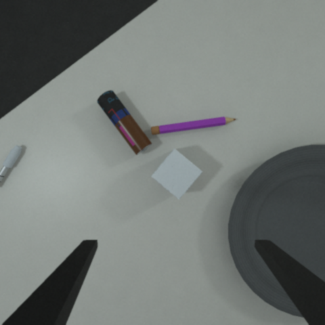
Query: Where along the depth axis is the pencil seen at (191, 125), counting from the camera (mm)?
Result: 217 millimetres
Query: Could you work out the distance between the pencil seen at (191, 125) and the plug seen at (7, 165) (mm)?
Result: 208 millimetres
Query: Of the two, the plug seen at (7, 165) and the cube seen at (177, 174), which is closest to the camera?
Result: the cube
